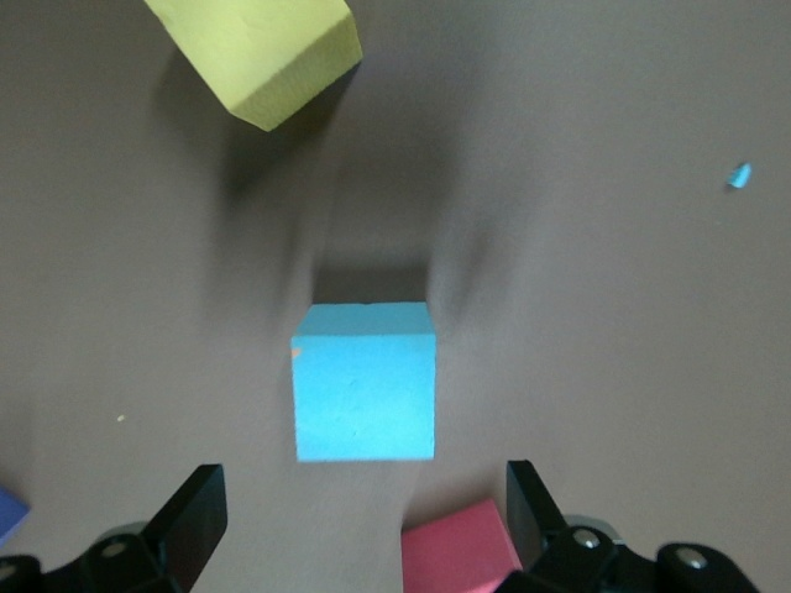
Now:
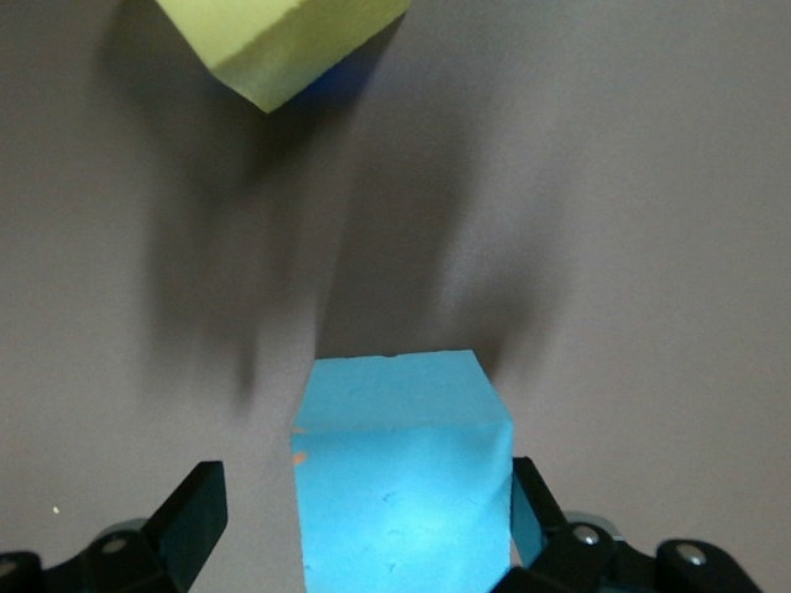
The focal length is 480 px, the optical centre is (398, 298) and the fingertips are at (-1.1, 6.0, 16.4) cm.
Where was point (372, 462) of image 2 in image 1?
[344, 358]
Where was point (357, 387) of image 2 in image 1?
[339, 317]
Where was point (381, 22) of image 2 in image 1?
[343, 69]
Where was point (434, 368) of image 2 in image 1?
[395, 311]
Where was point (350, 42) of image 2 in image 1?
[322, 83]
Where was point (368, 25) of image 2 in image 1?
[334, 72]
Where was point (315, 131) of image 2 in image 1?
[302, 142]
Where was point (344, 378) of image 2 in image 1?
[331, 313]
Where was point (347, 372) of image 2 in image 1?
[334, 311]
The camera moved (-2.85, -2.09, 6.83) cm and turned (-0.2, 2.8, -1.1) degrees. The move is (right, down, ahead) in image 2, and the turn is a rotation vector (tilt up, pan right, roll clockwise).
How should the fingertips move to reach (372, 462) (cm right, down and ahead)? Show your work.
In image 1: (344, 358)
Lens distortion: small
Corrected for the turn = (344, 358) rotated by (0.2, -2.8, 1.1) degrees = (319, 355)
Disparity in y = 355 - 462 = -107 px
Pixels from centre = 355 - 298 = 57 px
Depth = (focal length × move down - pixels from centre × move ahead) / disparity = (480 × (-2.09) - 57 × 6.83) / (-107) = (-1003.2 - 389.31) / (-107) = -1392.51 / (-107) = 13.0 cm
Right of the camera = (x - centre x) × depth / focal length = (372 - 398) × 13.0 / 480 = -0.7 cm
Down from the camera = (y - centre y) × depth / focal length = (462 - 298) × 13.0 / 480 = 4.4 cm
From the fingertips = (right, down, depth) - fingertips = (-0.7, 4.4, 13.0) - (-1.1, 6.0, 16.4) = (0.4, -1.6, -3.4) cm
Is that point where the fingertips would close? no
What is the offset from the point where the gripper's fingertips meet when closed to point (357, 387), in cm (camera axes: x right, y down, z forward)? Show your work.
In image 1: (339, 317)
Lens distortion: small
Corrected for the turn = (339, 317) rotated by (0.2, -2.8, 1.1) degrees = (315, 314)
Disparity in y = 314 - 387 = -73 px
Pixels from centre = 314 - 298 = 16 px
Depth = (focal length × move down - pixels from centre × move ahead) / disparity = (480 × (-2.09) - 16 × 6.83) / (-73) = (-1003.2 - 109.28) / (-73) = -1112.48 / (-73) = 15.2 cm
Right of the camera = (x - centre x) × depth / focal length = (357 - 398) × 15.2 / 480 = -1.3 cm
Down from the camera = (y - centre y) × depth / focal length = (387 - 298) × 15.2 / 480 = 2.8 cm
From the fingertips = (right, down, depth) - fingertips = (-1.3, 2.8, 15.2) - (-1.1, 6.0, 16.4) = (-0.2, -3.2, -1.2) cm
Is that point where the fingertips would close? no
